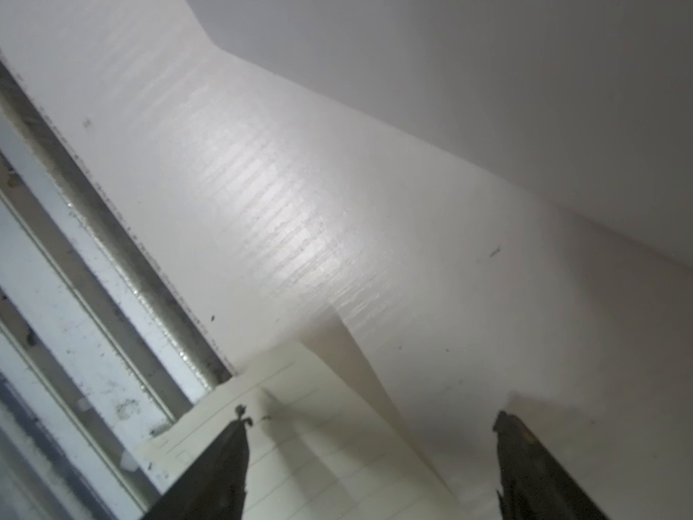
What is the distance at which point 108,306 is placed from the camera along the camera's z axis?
11.7 centimetres

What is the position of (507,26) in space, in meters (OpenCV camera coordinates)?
(0.042, -0.057, 0.085)

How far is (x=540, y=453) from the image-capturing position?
80 mm

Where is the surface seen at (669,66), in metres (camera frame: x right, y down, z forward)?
(0.082, -0.046, 0.081)

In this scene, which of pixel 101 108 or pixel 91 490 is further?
pixel 91 490

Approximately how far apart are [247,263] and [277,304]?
0.01 metres

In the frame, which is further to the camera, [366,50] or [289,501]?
[289,501]

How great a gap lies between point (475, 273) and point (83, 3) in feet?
0.44

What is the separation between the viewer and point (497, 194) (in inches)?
3.66

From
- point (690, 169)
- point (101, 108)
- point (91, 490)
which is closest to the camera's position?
point (690, 169)

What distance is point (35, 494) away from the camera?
130mm

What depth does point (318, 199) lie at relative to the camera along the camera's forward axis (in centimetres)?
10.1

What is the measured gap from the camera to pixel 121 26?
10.2 centimetres

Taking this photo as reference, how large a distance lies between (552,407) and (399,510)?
5.7 centimetres

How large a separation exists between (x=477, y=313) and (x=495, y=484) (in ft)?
0.17

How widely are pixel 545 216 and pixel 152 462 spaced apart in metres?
0.14

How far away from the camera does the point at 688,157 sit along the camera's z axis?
0.274ft

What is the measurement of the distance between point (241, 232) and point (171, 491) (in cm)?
6.1

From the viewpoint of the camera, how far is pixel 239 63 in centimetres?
9.8

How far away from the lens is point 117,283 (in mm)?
115

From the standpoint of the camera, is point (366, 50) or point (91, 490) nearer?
point (366, 50)

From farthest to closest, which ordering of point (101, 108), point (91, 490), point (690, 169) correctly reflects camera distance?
point (91, 490) > point (101, 108) > point (690, 169)

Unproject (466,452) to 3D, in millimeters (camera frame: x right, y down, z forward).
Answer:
(37, 55, 108)
